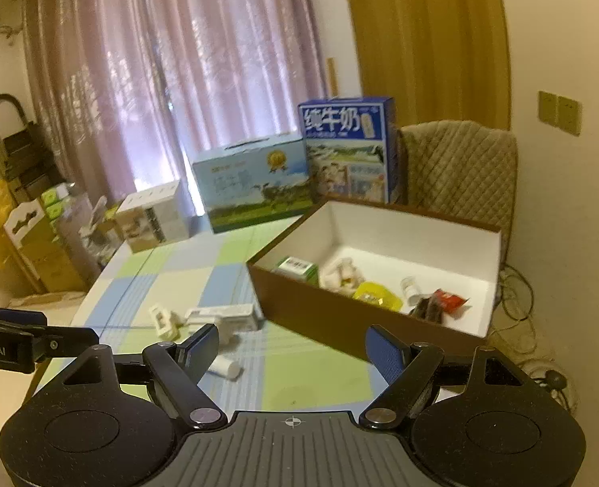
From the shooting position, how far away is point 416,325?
0.984ft

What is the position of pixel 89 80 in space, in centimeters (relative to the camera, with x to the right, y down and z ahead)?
(-123.3, -99.2, 125.8)

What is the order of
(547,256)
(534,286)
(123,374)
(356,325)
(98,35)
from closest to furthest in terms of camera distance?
(123,374), (356,325), (547,256), (534,286), (98,35)

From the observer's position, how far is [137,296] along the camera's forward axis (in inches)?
23.56

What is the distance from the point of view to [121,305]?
0.581 m

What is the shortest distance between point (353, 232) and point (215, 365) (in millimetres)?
368

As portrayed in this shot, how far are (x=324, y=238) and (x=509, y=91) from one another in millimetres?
780

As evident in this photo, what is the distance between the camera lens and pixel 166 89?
1.363 meters

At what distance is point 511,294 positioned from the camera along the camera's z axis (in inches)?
31.94

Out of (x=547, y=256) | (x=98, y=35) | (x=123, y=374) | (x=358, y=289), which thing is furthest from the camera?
(x=98, y=35)

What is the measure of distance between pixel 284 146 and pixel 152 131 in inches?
48.26

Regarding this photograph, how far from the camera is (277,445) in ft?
0.154

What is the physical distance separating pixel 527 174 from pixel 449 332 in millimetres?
775

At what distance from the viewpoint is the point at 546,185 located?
0.639 metres

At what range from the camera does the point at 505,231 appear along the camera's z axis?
0.848 meters

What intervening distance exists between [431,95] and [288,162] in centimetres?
45.8

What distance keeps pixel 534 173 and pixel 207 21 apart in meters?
1.615

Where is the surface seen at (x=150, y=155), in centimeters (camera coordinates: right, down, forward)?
(-88.0, -53.4, 157.0)

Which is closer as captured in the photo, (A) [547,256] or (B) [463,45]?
(B) [463,45]

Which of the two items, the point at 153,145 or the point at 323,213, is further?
the point at 153,145

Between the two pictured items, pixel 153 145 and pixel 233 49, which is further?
pixel 153 145

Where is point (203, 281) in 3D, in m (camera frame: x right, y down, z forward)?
(-0.206, 0.080, 0.615)

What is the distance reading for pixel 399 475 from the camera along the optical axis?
3.8 centimetres
